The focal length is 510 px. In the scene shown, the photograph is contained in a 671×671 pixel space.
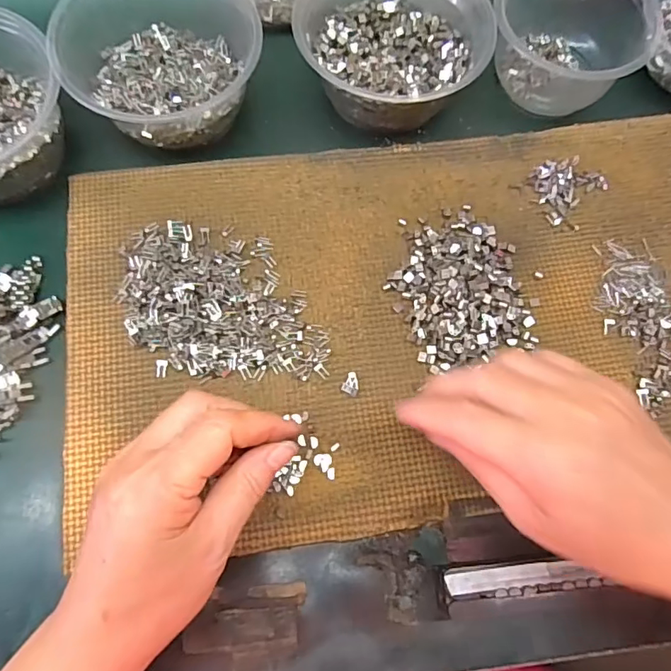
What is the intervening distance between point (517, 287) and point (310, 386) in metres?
0.15

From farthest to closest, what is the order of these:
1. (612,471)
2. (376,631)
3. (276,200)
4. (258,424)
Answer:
(276,200), (376,631), (258,424), (612,471)

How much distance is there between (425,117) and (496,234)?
0.10 meters

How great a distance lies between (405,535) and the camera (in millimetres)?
301

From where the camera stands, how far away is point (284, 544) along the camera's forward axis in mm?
291

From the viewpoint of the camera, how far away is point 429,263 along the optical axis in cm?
34.2

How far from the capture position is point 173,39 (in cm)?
39.2

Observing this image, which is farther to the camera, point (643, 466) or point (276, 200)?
point (276, 200)

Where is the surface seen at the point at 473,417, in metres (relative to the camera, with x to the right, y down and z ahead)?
(0.061, 0.037, 0.225)

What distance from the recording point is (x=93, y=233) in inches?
13.84

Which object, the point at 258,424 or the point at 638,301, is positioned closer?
the point at 258,424

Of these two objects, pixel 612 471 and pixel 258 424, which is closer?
pixel 612 471

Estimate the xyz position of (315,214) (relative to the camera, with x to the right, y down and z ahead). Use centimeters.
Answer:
(-1.4, -8.5, 36.2)

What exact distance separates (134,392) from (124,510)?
0.13 meters

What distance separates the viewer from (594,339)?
1.101 ft

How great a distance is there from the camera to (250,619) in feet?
0.92

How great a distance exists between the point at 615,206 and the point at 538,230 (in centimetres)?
6.3

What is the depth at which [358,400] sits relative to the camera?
0.32m

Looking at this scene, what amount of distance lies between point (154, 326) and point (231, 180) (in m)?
0.12

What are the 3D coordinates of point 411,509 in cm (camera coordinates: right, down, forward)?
(4.5, 10.3, 29.9)

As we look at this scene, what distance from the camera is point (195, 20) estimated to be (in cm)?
39.6

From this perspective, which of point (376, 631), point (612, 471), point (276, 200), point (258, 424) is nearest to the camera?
point (612, 471)

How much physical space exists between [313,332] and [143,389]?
0.11 m
